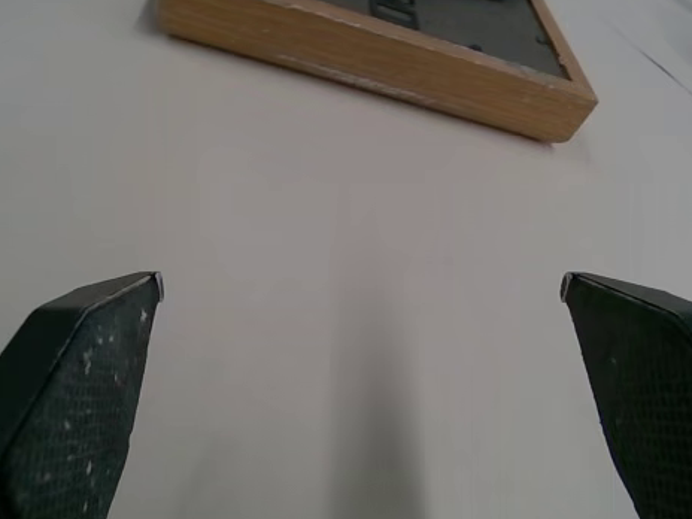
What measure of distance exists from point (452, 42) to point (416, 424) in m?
0.145

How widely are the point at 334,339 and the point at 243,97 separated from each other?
0.303 feet

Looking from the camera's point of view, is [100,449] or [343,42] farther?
[343,42]

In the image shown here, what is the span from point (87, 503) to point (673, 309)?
0.076 metres

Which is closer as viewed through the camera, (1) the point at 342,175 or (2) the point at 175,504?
(2) the point at 175,504

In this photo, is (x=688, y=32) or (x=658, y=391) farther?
(x=688, y=32)

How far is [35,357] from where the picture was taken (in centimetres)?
6.3

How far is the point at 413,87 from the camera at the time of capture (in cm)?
21.4

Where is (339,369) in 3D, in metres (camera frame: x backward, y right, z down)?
(-0.137, -0.002, 0.025)

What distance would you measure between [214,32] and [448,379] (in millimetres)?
134

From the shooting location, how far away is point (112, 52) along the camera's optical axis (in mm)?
181

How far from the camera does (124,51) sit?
18.4 centimetres

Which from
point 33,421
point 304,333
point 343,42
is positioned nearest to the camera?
point 33,421

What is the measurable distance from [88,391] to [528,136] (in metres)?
0.209

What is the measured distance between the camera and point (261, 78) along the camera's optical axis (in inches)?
7.93

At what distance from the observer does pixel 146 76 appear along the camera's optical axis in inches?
7.07

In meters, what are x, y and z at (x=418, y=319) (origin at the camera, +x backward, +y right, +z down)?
(-0.154, 0.019, 0.016)

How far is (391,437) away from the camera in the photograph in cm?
13.1

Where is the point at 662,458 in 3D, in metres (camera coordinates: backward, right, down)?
(-0.075, 0.040, 0.025)

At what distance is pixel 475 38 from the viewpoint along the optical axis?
0.746 feet

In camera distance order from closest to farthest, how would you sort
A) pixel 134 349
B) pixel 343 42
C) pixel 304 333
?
1. pixel 134 349
2. pixel 304 333
3. pixel 343 42

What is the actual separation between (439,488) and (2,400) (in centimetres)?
9.4

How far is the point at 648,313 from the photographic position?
78mm
